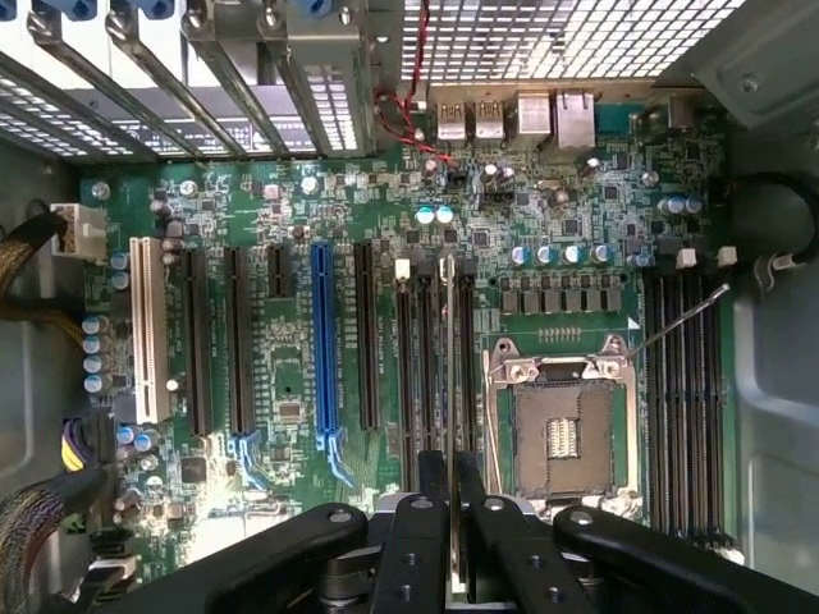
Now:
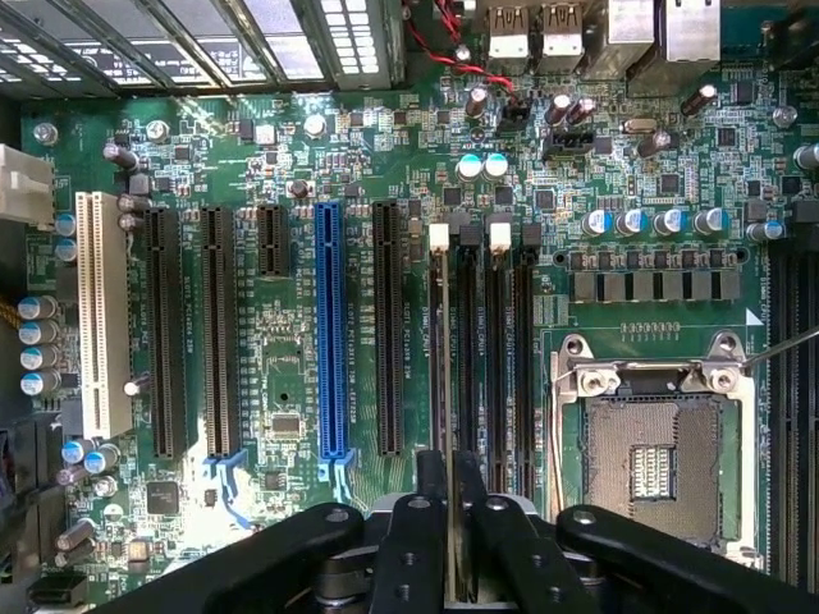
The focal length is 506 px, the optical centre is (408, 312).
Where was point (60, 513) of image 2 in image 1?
[113, 484]
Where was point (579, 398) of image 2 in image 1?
[508, 385]
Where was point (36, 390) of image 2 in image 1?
[96, 388]
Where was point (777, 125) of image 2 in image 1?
[645, 185]
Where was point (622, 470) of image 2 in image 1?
[541, 437]
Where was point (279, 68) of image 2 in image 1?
[281, 141]
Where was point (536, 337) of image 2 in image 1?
[476, 340]
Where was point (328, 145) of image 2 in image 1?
[319, 199]
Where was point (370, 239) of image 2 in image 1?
[352, 269]
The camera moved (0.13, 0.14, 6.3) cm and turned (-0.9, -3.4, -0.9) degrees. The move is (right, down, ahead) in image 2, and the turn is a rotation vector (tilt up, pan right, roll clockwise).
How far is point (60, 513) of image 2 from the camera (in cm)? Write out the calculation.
In image 1: (113, 484)
Lens distortion: small
Without the rotation = (113, 484) rotated by (0.9, 3.4, 0.9) degrees = (151, 466)
Shift in x = 151 - 60 = 91 px
Pixels from centre = 151 - 408 = -257 px
Depth = (focal length * move right - pixels from centre * move ahead) / shift = (506 * 0.13 - (-257) * 6.3) / 91 = (65.78 - (-1619.1)) / 91 = 1684.88 / 91 = 18.5 cm
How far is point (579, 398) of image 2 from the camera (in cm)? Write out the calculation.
In image 1: (508, 385)
Lens distortion: small
Without the rotation = (508, 385) rotated by (0.9, 3.4, 0.9) degrees = (538, 380)
Shift in x = 538 - 579 = -41 px
Pixels from centre = 538 - 408 = 130 px
Depth = (focal length * move right - pixels from centre * move ahead) / shift = (506 * 0.13 - 130 * 6.3) / (-41) = (65.78 - 819) / (-41) = -753.22 / (-41) = 18.4 cm
